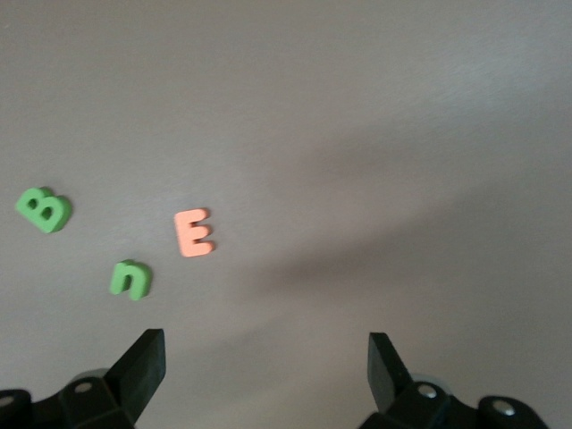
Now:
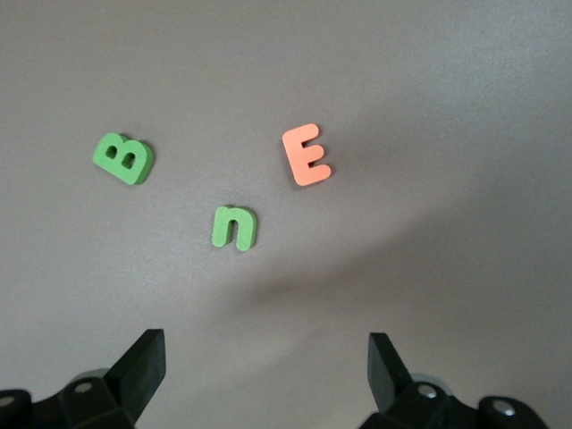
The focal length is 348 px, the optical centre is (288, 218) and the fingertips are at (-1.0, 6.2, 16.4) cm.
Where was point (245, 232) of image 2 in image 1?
[137, 286]
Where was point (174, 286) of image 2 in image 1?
[77, 320]
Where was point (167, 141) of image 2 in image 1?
[83, 199]
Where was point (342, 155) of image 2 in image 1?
[225, 234]
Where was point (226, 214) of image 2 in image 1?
[123, 269]
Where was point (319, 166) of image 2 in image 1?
[203, 243]
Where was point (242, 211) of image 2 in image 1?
[136, 269]
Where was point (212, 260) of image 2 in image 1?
[109, 304]
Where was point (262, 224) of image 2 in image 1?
[154, 280]
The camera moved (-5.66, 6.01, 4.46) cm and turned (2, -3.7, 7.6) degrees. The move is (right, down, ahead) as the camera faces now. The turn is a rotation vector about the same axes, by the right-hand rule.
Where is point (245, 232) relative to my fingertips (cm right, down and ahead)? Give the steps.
Match in image 1: (137, 286)
Lens distortion: small
With the camera's turn undone = (137, 286) rotated by (-2, 3.7, -7.6) degrees = (173, 314)
Shift in y = 314 - 232 = 82 px
Pixels from centre = 314 - 218 = 96 px
Depth = (focal length × move down - pixels from centre × move ahead) / shift = (348 × 6.01 - 96 × 4.46) / 82 = (2091.48 - 428.16) / 82 = 1663.32 / 82 = 20.3 cm
Right of the camera = (x - centre x) × depth / focal length = (245 - 288) × 20.3 / 348 = -2.5 cm
Down from the camera = (y - centre y) × depth / focal length = (232 - 218) × 20.3 / 348 = 0.8 cm
Offset = (right, down, depth) - fingertips = (-2.5, 0.8, 20.3) - (-1.0, 6.2, 16.4) = (-1.5, -5.4, 3.9) cm
Between the fingers? no
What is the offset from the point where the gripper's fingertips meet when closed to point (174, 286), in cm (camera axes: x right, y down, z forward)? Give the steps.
Match in image 1: (77, 320)
Lens distortion: small
With the camera's turn undone = (77, 320) rotated by (-2, 3.7, -7.6) degrees = (120, 355)
Shift in y = 355 - 286 = 69 px
Pixels from centre = 355 - 218 = 137 px
Depth = (focal length × move down - pixels from centre × move ahead) / shift = (348 × 6.01 - 137 × 4.46) / 69 = (2091.48 - 611.02) / 69 = 1480.46 / 69 = 21.5 cm
Right of the camera = (x - centre x) × depth / focal length = (174 - 288) × 21.5 / 348 = -7.0 cm
Down from the camera = (y - centre y) × depth / focal length = (286 - 218) × 21.5 / 348 = 4.2 cm
Offset = (right, down, depth) - fingertips = (-7.0, 4.2, 21.5) - (-1.0, 6.2, 16.4) = (-6.0, -2.0, 5.1) cm
Between the fingers? no
